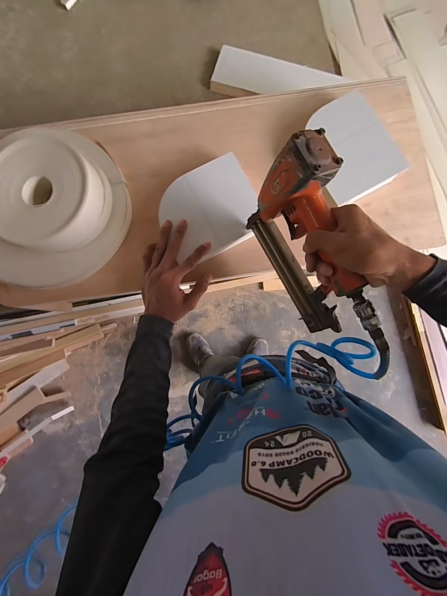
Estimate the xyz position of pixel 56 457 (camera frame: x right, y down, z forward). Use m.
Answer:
(-0.821, 0.784, 1.302)

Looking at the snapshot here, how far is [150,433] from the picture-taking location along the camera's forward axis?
1.288 ft

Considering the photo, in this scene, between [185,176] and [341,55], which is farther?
[341,55]

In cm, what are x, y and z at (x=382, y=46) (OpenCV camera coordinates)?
(87.3, -137.7, 144.9)

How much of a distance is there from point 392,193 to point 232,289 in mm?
962

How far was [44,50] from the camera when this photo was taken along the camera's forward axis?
69.2 centimetres

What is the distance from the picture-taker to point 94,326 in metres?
1.360

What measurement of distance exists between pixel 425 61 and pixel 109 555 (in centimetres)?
226.8

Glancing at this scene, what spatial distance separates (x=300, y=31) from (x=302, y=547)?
1.022 m

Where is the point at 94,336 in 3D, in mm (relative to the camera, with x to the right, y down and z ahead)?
(-665, 200, 1365)

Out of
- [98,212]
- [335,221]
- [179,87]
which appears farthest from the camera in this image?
[179,87]

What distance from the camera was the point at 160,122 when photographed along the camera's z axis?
1.652 feet

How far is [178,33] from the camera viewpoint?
0.711m

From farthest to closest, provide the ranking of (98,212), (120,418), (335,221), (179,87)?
(179,87) → (98,212) → (120,418) → (335,221)

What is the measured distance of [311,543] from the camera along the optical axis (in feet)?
0.659

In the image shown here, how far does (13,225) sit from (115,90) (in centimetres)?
50.6

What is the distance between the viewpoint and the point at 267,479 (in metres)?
0.268

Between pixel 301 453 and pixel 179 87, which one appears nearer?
pixel 301 453

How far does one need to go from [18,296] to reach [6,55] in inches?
26.79

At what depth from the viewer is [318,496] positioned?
23.1cm

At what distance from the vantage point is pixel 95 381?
54.18 inches

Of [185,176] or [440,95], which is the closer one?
[185,176]

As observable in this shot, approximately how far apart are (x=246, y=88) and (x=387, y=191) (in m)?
0.456
